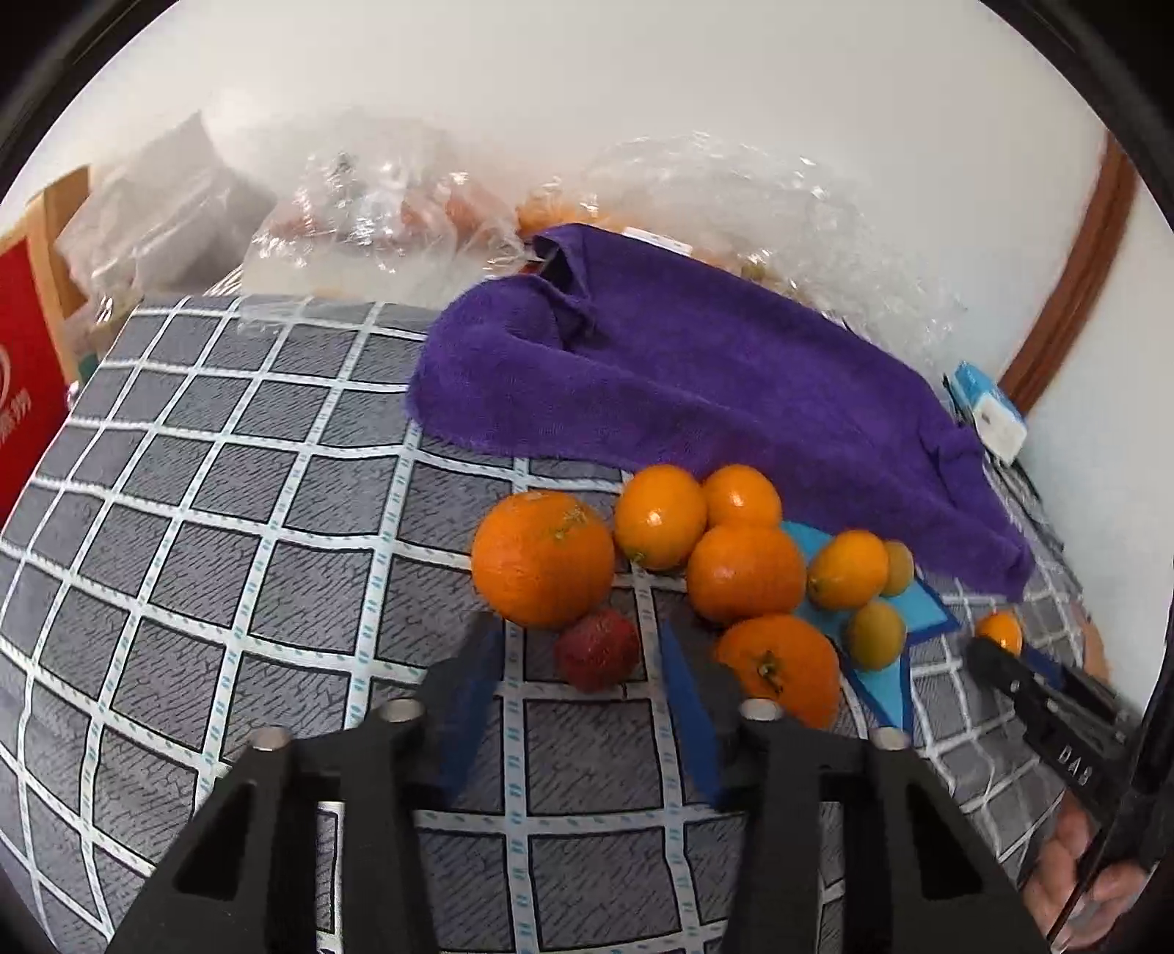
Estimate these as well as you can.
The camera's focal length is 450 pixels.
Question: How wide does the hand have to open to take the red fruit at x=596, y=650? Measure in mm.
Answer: About 24 mm.

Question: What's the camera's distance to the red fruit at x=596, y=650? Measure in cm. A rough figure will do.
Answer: About 11 cm.

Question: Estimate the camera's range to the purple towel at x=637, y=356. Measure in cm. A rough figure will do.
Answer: About 23 cm.

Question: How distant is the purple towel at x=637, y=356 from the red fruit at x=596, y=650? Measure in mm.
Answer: About 168 mm.

